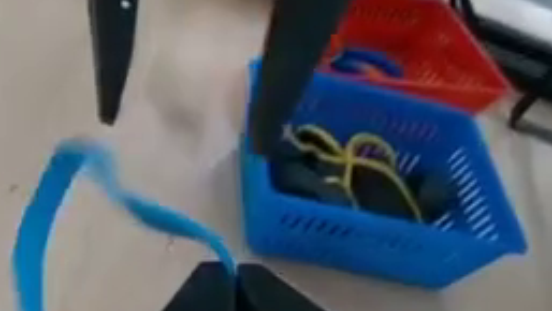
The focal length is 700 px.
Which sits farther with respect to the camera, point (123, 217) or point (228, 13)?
point (228, 13)

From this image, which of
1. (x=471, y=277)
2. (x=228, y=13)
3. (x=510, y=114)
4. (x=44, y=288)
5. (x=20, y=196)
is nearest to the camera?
(x=44, y=288)

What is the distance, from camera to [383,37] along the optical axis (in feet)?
1.896

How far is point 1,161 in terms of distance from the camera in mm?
362

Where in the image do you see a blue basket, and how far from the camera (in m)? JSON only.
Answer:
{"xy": [381, 191], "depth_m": 0.415}

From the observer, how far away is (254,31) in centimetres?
55.0

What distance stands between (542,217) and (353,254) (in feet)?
0.638

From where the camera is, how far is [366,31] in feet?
1.867

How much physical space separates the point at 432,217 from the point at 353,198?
56mm

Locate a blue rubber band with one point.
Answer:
(52, 254)

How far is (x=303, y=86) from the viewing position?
0.572 feet

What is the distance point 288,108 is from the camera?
0.174 meters

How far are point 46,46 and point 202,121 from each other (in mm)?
114

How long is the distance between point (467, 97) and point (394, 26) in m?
0.110

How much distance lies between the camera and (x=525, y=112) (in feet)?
1.935

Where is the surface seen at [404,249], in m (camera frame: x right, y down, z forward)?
(0.067, 0.051, 0.388)

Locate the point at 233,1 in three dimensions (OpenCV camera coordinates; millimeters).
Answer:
(-37, -125, 571)

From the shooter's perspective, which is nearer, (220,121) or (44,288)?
(44,288)

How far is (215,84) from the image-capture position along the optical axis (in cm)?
48.4
